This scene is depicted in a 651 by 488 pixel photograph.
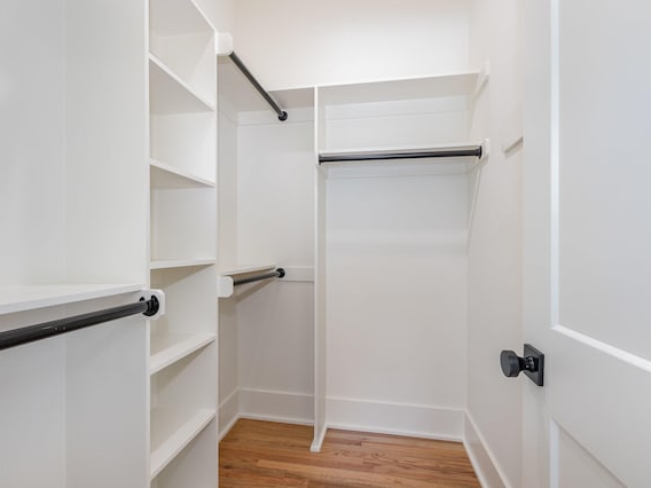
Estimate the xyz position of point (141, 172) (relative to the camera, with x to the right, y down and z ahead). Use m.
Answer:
(-0.57, -0.22, 0.97)

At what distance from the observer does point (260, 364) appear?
84.2 inches

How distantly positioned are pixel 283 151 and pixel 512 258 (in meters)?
1.51

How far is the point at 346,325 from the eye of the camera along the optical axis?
204 centimetres

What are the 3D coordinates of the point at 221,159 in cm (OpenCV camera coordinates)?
(-65, -53, 196)

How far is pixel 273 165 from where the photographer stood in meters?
2.12

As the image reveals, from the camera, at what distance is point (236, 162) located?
215cm

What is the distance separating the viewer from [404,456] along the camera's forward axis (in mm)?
1740

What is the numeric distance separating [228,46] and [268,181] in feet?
2.89

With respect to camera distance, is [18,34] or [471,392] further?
[471,392]

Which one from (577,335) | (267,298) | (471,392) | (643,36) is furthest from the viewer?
(267,298)

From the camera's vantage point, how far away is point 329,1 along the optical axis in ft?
6.65

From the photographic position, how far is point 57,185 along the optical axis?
3.23 feet

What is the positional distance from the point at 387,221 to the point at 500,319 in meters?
0.88

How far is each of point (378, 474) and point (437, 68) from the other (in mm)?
2333

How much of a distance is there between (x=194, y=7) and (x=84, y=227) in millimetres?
935

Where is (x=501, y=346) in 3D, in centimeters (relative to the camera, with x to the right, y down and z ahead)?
(74, 43, 132)

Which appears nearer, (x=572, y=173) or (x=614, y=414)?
(x=614, y=414)

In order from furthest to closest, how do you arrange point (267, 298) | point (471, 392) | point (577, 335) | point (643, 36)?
point (267, 298), point (471, 392), point (577, 335), point (643, 36)

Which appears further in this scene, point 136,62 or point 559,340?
point 136,62

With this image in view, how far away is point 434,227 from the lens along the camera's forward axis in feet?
6.39

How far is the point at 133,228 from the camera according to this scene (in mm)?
973

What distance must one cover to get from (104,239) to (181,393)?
0.78 meters
